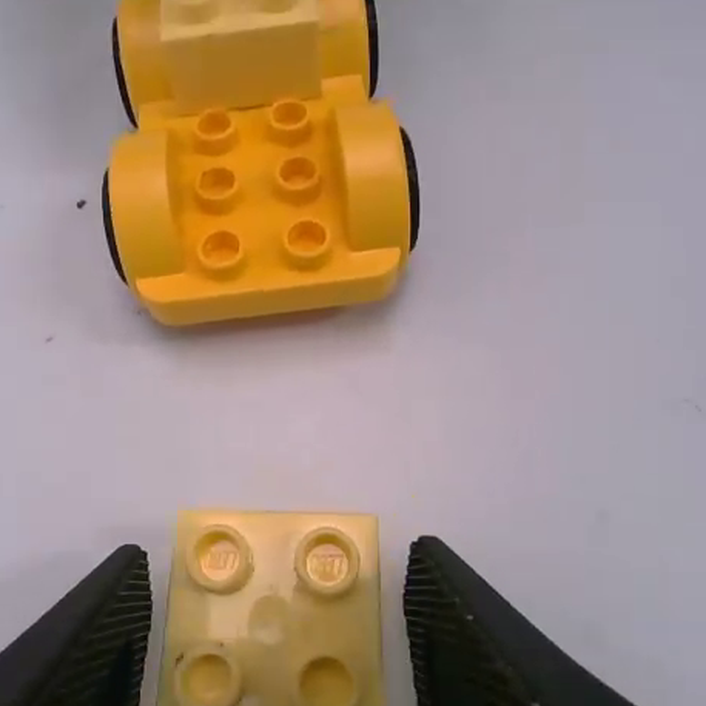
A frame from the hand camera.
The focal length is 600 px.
The distance from the fingertips to the four-studded block is 1.0 cm.
